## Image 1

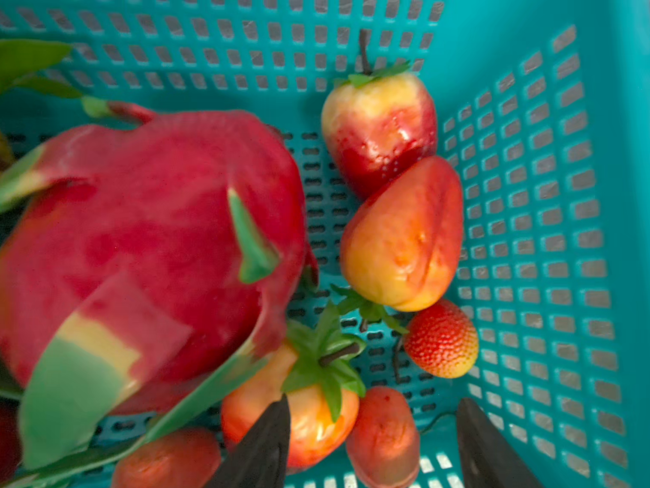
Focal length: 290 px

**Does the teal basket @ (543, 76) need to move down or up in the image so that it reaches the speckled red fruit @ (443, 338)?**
down

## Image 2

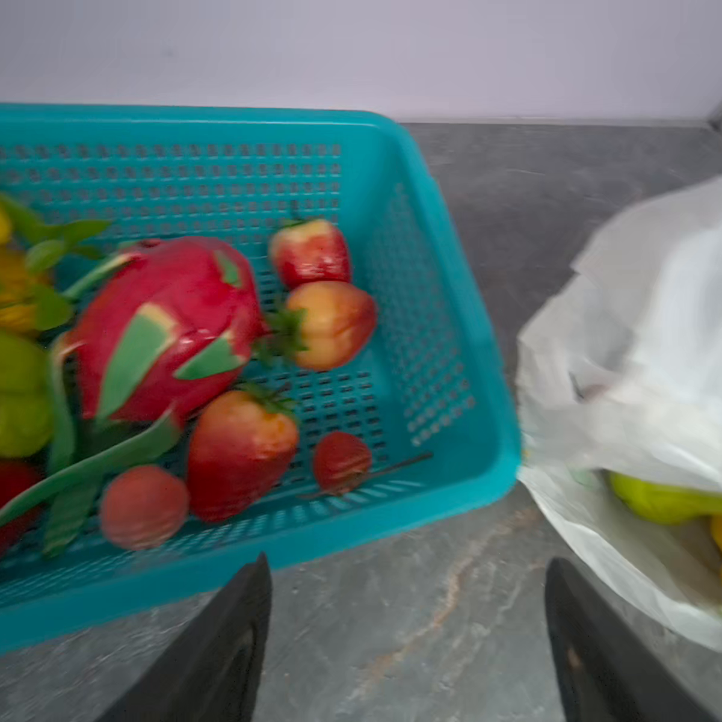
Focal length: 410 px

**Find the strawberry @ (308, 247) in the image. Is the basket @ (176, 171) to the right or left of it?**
left

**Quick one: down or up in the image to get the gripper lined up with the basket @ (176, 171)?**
up

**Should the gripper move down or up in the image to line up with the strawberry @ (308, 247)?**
up

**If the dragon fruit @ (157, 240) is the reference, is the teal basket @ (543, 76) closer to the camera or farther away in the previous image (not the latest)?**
farther

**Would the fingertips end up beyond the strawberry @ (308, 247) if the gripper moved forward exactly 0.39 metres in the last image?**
yep

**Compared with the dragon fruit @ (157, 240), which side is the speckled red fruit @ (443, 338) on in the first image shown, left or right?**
right

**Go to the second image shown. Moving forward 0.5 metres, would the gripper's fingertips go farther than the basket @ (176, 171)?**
yep

